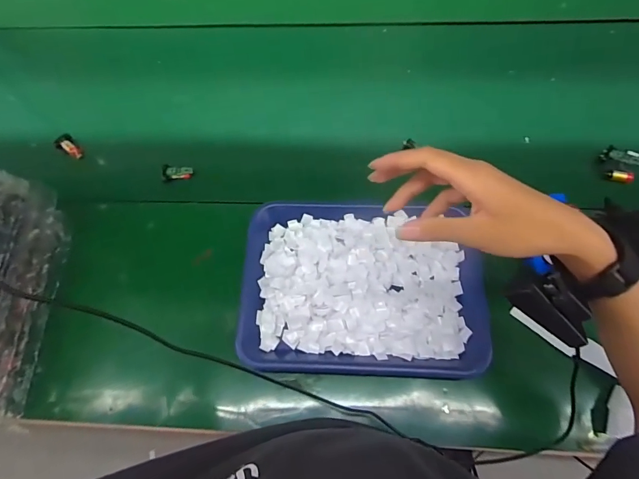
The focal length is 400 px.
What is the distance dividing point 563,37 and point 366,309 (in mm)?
1692

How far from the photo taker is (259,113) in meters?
0.74

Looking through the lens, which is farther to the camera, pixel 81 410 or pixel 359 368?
pixel 81 410

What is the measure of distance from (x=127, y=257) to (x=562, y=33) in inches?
72.79

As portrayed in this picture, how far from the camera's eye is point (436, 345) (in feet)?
1.82

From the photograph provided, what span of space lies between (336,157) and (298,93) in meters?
0.14

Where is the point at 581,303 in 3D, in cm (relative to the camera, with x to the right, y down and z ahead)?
(20.0, 4.8, 30.4)

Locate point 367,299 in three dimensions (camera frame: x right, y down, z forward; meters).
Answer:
(0.069, 0.086, 0.573)

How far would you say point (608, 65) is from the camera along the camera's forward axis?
1.58 m

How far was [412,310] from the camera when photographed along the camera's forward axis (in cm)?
57.1

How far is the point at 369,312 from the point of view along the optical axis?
567 millimetres

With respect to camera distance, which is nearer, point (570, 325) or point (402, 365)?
point (570, 325)

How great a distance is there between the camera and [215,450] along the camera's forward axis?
1.160 ft

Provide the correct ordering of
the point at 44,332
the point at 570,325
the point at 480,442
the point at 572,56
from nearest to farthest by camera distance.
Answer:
the point at 570,325 < the point at 480,442 < the point at 44,332 < the point at 572,56

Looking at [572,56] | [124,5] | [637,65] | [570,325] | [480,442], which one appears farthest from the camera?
[572,56]

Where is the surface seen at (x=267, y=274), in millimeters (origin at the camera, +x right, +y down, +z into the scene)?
(-78, 53, 602)

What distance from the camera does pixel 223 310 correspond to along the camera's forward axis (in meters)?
0.70

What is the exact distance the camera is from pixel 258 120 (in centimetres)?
74.4

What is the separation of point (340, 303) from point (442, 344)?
152mm

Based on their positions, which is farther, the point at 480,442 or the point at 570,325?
the point at 480,442

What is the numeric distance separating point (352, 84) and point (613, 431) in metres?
0.68

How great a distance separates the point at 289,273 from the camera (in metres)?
0.60

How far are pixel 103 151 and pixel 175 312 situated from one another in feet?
1.05
